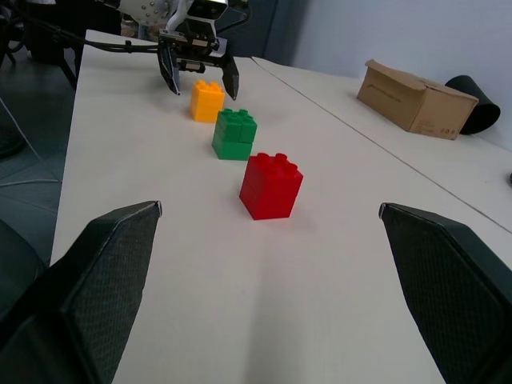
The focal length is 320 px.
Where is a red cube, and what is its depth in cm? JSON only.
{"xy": [273, 180], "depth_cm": 21.8}
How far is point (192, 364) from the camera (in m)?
0.132
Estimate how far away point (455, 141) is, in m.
0.602
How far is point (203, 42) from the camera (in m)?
0.390
